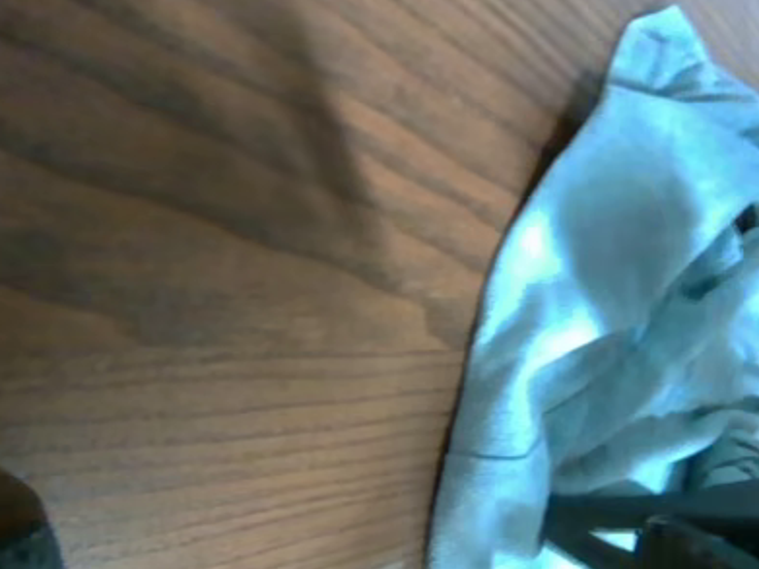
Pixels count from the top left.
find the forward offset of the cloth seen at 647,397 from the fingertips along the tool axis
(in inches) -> 3.7 in
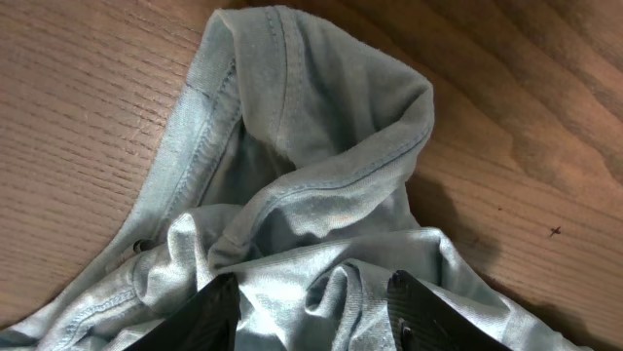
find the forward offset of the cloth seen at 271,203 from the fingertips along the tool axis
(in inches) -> 0.4 in
